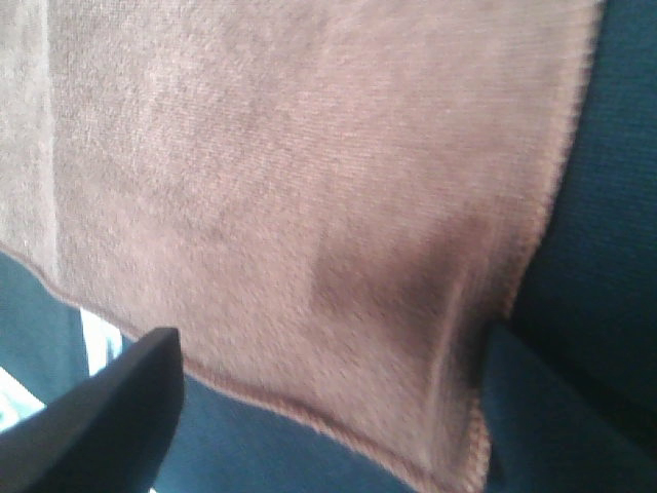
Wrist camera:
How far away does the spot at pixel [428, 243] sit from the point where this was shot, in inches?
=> 4.8
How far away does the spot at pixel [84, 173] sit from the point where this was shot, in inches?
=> 8.0
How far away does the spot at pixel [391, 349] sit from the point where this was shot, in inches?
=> 5.3
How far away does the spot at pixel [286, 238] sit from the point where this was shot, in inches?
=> 5.8
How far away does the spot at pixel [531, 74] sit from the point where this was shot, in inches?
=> 4.1
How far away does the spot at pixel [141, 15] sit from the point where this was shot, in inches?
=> 6.5
